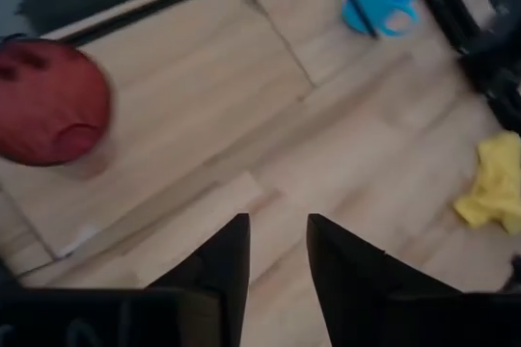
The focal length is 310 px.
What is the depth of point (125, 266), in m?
0.40
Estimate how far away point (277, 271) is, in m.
0.46
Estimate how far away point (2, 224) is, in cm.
36.2
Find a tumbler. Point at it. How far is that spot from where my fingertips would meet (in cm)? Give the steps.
Where the fingertips would meet: at (280, 231), depth ≈ 11.0 cm
Tumbler: at (37, 101), depth ≈ 20.8 cm
Forward = object depth - fingertip depth = 20.8 - 11.0 = 9.8 cm
Right of the fingertips ≈ -15.4 cm
Down from the fingertips ≈ -7.0 cm
Distance = sqrt(forward^2 + right^2 + down^2) = sqrt(9.8^2 + (-15.4)^2 + (-7.0)^2) = 19.5 cm
